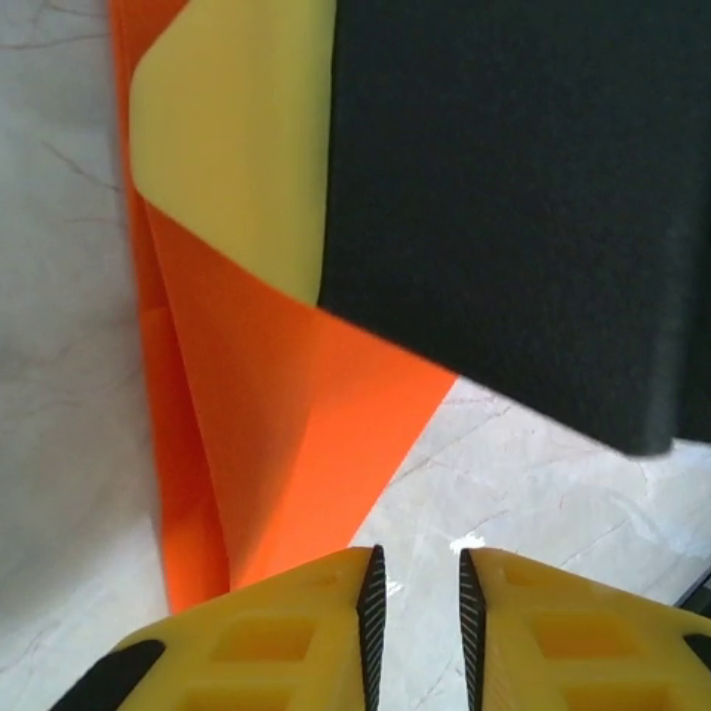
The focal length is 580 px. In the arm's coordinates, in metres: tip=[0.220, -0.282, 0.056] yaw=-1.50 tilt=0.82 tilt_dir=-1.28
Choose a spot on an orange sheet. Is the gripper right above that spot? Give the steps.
Orange sheet: at (288, 414)
Spot straight below the gripper: (287, 495)
Error right in the picture ~ 0.001 m
Error up in the picture ~ 0.018 m
Picture right, in the arm's axes = (cos(yaw), sin(yaw)) = (cos(-1.50), sin(-1.50)) = (0.071, -0.997)
Picture up, in the arm's axes = (-sin(yaw), cos(yaw)) = (0.997, 0.071)
Move = error right * picture right + error up * picture up = 0.001 * (0.071, -0.997) + 0.018 * (0.997, 0.071) = (0.018, 0.000) m
Goal = tip + move = (0.220, -0.282) + (0.018, 0.000) = (0.238, -0.282) m
Length of the move = sqrt(0.018**2 + 0.000**2) = 0.018 m
Lined up (within 0.02 m)? 0.018 < 0.02, so yes
